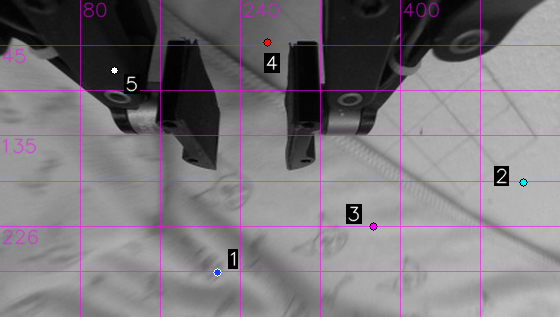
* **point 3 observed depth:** 15 cm.
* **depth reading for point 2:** 14 cm.
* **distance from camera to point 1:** 16 cm.
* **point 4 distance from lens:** 11 cm.
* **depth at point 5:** 6 cm.
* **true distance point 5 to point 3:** 14 cm.
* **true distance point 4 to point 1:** 13 cm.
